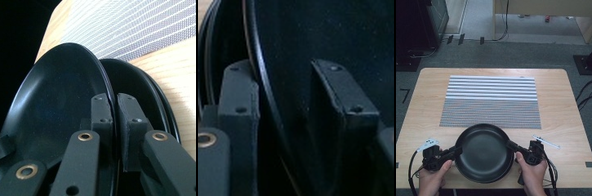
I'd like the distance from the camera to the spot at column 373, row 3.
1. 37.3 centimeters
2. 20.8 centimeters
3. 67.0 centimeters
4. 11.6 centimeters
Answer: 2
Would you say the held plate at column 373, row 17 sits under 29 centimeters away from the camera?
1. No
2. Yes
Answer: 2
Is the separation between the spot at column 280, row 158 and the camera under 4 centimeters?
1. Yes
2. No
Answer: 2
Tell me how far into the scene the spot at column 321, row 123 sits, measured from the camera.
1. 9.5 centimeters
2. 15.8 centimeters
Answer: 1
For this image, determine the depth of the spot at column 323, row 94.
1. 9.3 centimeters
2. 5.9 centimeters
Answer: 1
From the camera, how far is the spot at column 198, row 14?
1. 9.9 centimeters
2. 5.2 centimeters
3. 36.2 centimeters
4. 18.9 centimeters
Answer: 4
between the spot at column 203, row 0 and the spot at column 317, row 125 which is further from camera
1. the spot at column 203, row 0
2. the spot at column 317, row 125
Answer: 1
